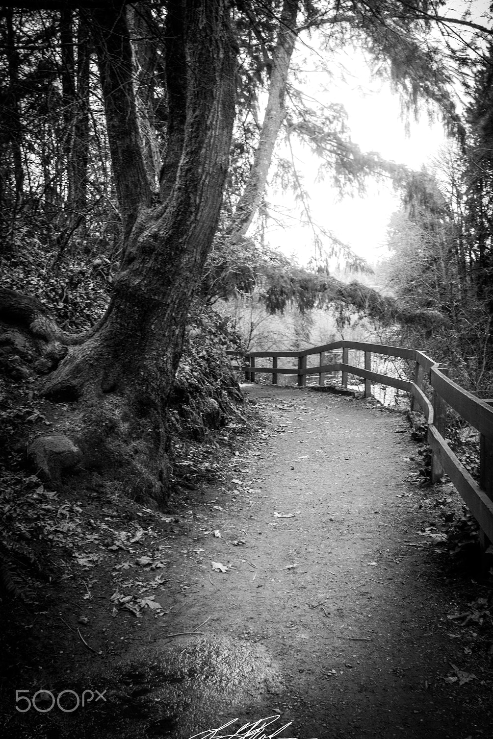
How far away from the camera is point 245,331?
70.2 ft

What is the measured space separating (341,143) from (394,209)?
20.1 ft

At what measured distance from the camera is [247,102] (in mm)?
9485

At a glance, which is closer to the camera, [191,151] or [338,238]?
[191,151]

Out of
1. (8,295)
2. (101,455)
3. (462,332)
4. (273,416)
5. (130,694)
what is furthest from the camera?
(462,332)

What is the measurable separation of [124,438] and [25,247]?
4.37 metres

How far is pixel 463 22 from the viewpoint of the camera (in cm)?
435

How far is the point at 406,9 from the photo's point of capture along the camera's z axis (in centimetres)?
461

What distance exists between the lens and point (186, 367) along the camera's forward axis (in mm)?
7699

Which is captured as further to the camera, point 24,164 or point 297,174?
point 297,174

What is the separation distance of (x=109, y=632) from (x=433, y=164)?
48.2 feet

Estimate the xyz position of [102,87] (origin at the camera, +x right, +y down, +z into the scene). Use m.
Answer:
(-1.58, -3.10, 5.14)

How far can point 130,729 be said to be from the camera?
7.19 ft

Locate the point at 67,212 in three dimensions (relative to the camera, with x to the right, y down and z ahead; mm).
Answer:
(-2667, -2348, 6965)

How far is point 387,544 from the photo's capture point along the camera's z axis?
4.32 metres

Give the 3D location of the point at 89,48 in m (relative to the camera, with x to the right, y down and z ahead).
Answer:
(-1.66, -3.39, 4.94)

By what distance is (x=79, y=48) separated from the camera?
18.1 feet

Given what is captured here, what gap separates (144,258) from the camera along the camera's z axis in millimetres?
4897

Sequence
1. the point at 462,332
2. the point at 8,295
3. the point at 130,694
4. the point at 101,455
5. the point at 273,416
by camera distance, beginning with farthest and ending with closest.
the point at 462,332, the point at 273,416, the point at 8,295, the point at 101,455, the point at 130,694

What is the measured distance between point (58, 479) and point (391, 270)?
14.7 meters

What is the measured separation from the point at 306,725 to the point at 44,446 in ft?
9.86

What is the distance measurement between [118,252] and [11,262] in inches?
64.0
